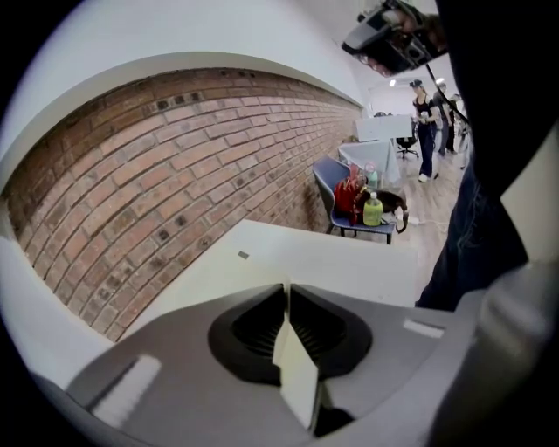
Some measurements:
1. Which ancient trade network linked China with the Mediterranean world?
The Silk Road linked China with the Mediterranean world.
2. What's the camera depth reading for the green bottle located at <373, 209>? Round it. Don't use digits.
sixty-three centimetres
3. How distant is the green bottle located at <373, 209> from the spot at pixel <330, 184>? Round it. Don't use digits.
thirty-one centimetres
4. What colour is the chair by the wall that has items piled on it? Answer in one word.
Blue
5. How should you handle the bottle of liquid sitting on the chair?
Grip its body gently, keep upright
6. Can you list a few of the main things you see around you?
Brick wall, tables, chair, bottle, people
7. The spot at pixel <251, 267> vs the spot at pixel <374, 192>: is the first one nearer the camera? True or false?
true
8. What's the as-the-crow-flies distance from the spot at pixel <365, 147> to the spot at pixel <374, 192>? Round it. Don't use digits.
ninety-eight centimetres
